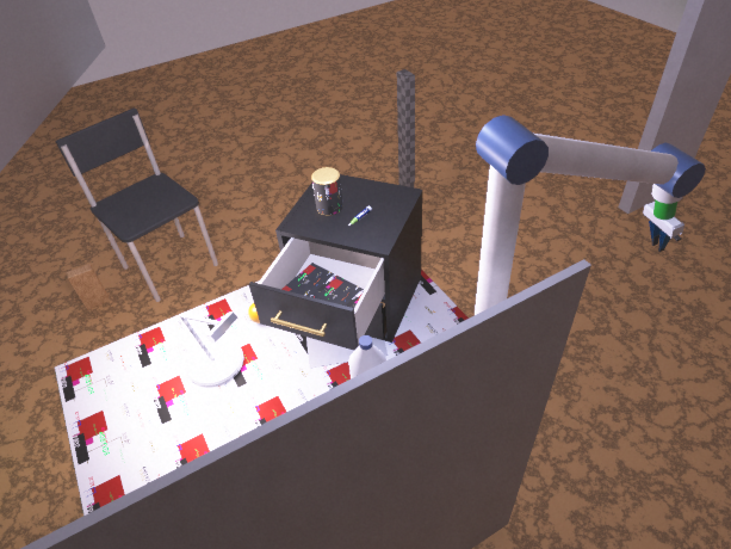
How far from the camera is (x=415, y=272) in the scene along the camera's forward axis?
1.696 meters

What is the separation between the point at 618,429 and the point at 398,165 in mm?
1624

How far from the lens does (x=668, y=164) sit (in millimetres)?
1160

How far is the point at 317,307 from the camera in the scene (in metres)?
1.298

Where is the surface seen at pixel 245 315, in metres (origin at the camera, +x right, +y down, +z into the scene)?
(-0.379, 0.129, 1.722)

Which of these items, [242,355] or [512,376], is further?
[242,355]

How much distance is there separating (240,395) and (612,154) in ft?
3.600

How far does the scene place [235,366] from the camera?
1.561m

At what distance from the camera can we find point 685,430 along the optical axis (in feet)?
7.533

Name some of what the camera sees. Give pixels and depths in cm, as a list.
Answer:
- can (327, 191): 142.7 cm

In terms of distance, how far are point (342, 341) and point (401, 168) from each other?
1.698 metres

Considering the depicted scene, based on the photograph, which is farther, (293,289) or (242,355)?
(242,355)

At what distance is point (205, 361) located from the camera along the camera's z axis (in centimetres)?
158.2

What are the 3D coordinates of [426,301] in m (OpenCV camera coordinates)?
(0.191, 0.084, 1.719)

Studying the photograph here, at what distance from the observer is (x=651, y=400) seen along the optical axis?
94.66 inches

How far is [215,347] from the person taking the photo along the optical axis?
1.614 meters

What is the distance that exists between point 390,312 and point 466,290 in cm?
150.0

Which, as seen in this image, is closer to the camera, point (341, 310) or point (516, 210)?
point (516, 210)
